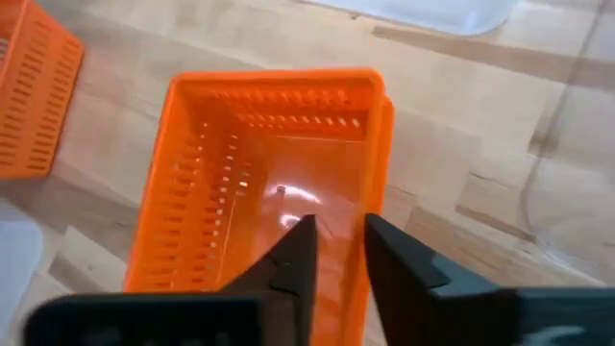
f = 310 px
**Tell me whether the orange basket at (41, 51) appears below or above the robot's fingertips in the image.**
Above.

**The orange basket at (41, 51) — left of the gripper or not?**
yes

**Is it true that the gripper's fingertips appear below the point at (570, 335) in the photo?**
No.

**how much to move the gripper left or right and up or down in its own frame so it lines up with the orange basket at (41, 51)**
Left 23.6 centimetres, then up 6.0 centimetres.

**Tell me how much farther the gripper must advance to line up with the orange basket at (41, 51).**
About 17.8 centimetres.

